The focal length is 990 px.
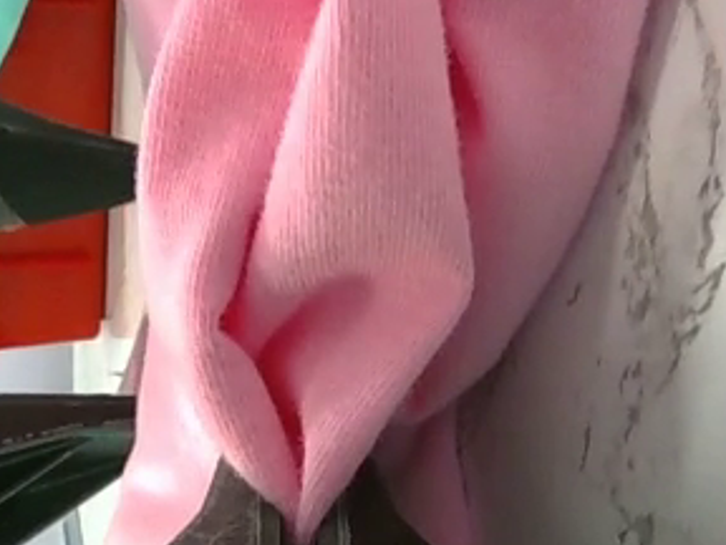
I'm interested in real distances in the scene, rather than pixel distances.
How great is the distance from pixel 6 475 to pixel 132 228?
244 mm

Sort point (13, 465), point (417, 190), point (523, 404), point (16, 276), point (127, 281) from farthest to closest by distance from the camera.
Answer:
point (16, 276) → point (127, 281) → point (13, 465) → point (523, 404) → point (417, 190)

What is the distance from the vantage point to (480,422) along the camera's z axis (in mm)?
142

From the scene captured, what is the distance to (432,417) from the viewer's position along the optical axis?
0.14m

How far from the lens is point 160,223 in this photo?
106mm

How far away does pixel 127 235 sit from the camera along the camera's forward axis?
490 mm

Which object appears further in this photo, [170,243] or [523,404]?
[523,404]

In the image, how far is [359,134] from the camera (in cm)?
9.7

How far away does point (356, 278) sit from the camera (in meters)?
0.10

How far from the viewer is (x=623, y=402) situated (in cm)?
11.1

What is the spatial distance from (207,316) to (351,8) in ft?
0.12

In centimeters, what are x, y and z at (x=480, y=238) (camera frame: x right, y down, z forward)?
(1.3, -0.4, 11.4)

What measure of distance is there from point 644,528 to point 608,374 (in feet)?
0.06

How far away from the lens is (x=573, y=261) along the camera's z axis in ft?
0.39

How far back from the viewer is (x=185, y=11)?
10.1 centimetres

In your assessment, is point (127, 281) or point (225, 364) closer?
point (225, 364)

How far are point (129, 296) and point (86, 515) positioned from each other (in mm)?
340

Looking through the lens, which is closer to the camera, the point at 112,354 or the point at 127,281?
the point at 127,281

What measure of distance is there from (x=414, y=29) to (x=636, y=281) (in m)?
0.04

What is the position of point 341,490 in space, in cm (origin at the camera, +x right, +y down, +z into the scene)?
(-0.2, 2.5, 11.2)

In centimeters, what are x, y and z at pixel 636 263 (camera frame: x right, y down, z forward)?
(3.0, -0.1, 10.9)

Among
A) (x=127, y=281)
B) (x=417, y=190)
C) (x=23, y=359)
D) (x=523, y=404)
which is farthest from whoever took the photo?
(x=23, y=359)
